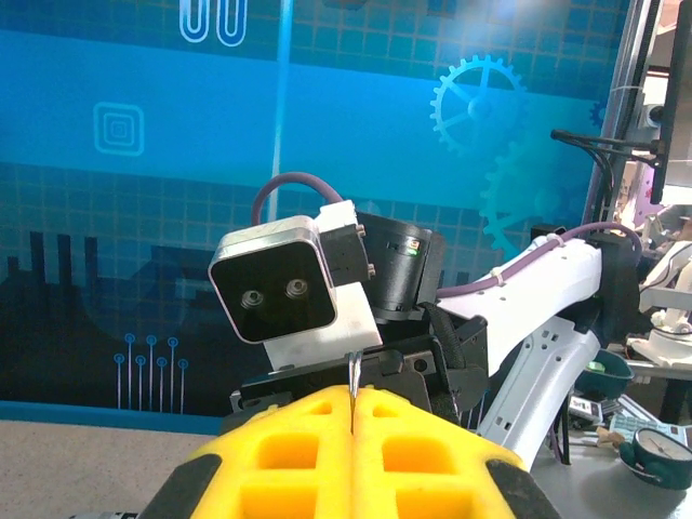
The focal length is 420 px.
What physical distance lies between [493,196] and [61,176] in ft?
2.257

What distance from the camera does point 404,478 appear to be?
2.33 inches

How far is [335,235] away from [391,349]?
0.198 feet

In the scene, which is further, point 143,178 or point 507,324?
point 143,178

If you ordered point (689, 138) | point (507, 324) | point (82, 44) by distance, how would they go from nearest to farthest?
point (507, 324)
point (689, 138)
point (82, 44)

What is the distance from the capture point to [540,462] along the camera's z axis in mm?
697

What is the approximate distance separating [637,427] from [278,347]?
3.013 ft

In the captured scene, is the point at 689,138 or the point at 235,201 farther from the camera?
the point at 235,201

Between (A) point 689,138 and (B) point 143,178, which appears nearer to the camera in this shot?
(A) point 689,138

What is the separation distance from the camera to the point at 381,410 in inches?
3.17

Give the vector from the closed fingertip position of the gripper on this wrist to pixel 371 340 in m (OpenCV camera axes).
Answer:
(0.010, 0.002, 0.095)

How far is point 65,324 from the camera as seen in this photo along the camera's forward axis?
2.320 feet

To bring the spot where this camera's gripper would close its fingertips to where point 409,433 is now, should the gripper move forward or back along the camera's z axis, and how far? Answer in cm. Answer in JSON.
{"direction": "back", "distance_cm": 2.2}

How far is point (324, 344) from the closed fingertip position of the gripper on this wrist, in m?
0.092

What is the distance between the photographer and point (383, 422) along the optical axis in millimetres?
74

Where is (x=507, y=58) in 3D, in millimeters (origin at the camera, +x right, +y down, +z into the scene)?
(247, -305, 637)

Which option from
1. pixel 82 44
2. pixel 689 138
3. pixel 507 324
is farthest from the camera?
pixel 82 44

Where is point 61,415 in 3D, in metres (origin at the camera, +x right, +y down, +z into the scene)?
(-0.489, 0.269, 0.714)

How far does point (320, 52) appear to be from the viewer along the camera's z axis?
0.624 metres

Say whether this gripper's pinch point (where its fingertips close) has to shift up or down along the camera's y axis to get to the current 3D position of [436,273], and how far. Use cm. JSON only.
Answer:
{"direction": "up", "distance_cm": 2.5}

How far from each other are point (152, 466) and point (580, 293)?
23.69 inches

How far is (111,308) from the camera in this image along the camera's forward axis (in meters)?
0.703

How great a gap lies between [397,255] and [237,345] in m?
0.546

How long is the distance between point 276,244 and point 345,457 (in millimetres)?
98

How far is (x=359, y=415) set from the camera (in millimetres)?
77

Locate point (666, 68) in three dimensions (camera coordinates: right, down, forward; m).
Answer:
(0.470, -0.279, 0.611)

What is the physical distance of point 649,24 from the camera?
0.604 metres
